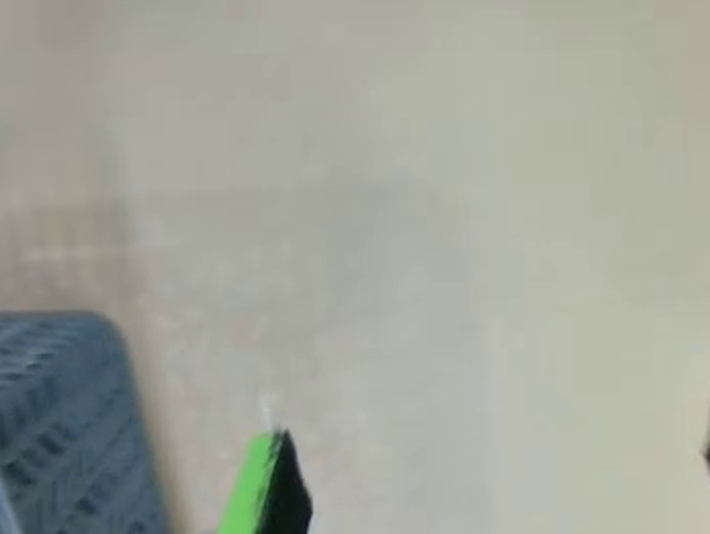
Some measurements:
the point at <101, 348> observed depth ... 319 millimetres
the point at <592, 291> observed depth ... 300 millimetres
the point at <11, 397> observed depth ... 242 millimetres
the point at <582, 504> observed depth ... 327 millimetres
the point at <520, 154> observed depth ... 290 millimetres
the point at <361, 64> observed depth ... 290 millimetres
